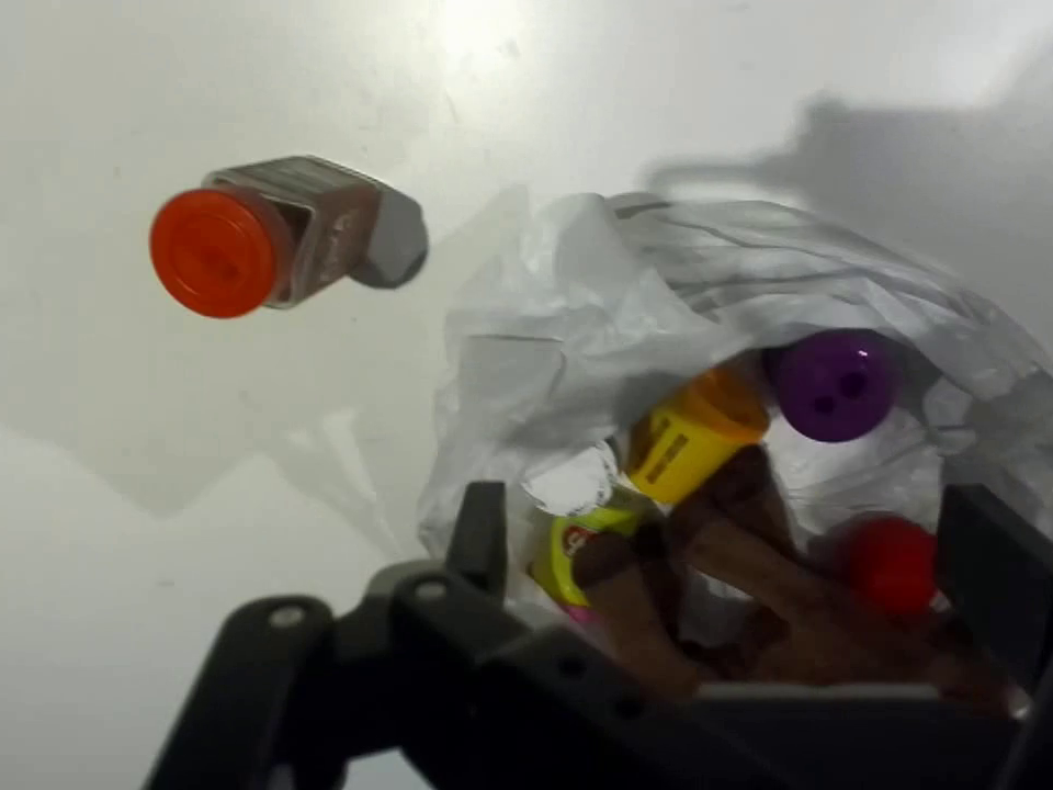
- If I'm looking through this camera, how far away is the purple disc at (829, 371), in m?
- Approximately 0.309 m
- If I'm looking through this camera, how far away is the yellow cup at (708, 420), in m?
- Approximately 0.332 m
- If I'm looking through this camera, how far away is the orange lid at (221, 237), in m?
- Approximately 0.263 m
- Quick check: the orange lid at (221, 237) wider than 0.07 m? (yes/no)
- No
